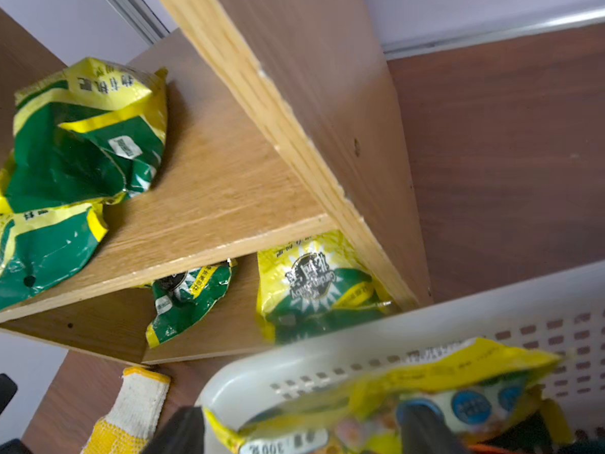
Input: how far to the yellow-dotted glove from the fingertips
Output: The fingertips are 338 mm from the yellow-dotted glove.
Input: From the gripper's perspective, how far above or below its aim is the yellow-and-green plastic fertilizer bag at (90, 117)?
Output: About 54 mm up.
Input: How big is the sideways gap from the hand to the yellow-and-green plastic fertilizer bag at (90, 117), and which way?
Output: 118 mm to the left, roughly.
